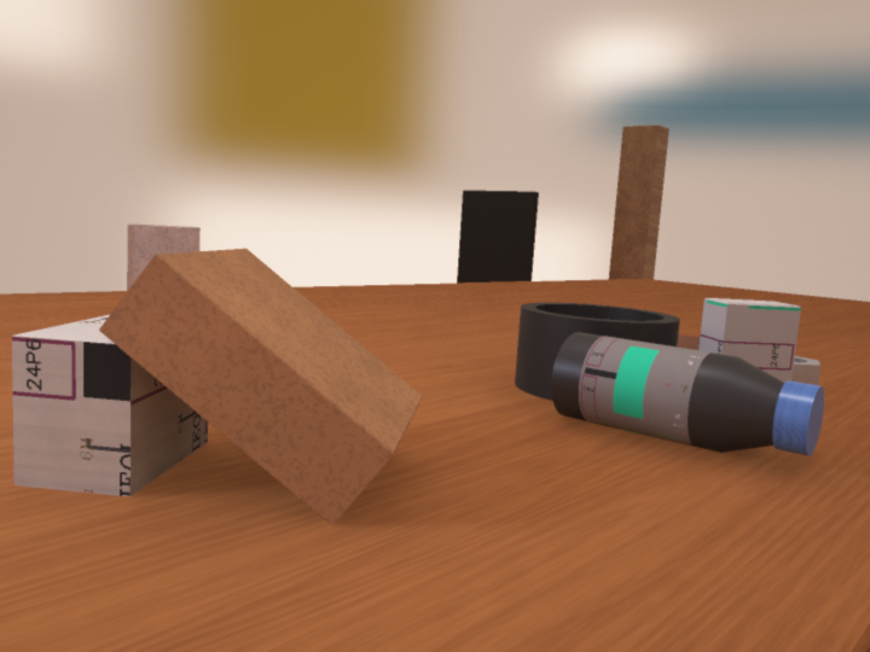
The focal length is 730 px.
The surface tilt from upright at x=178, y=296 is 0°.
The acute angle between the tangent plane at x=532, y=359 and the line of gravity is 0°.
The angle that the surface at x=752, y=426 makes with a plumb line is 14°.
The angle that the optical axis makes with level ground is 8°.
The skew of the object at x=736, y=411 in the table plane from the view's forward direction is 52°.
